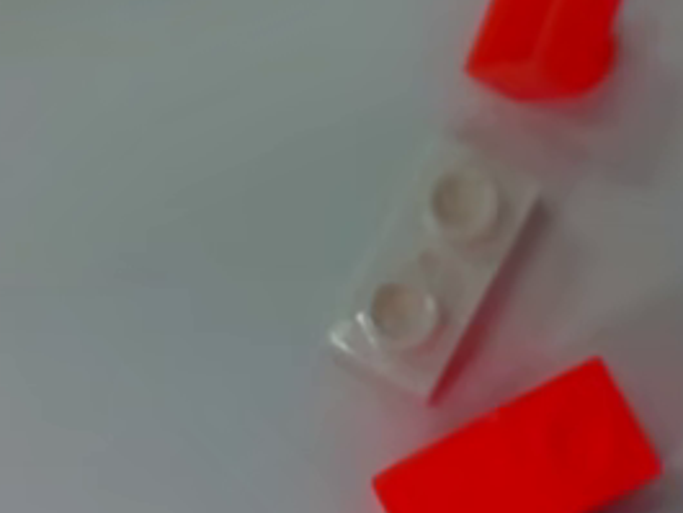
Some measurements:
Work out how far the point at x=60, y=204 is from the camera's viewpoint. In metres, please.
0.208 metres, roughly.
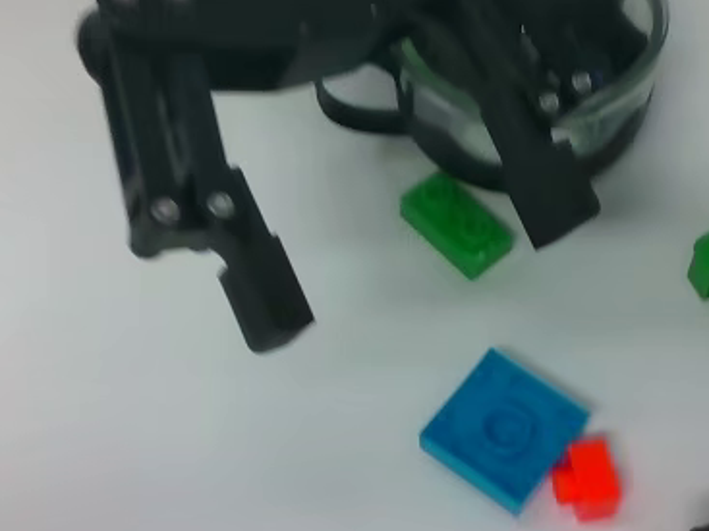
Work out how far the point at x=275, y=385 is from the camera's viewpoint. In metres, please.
0.317 metres, roughly.
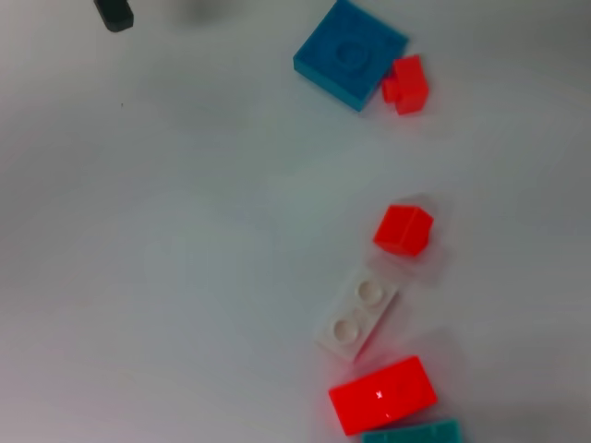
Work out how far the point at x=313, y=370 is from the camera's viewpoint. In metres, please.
0.195 metres, roughly.
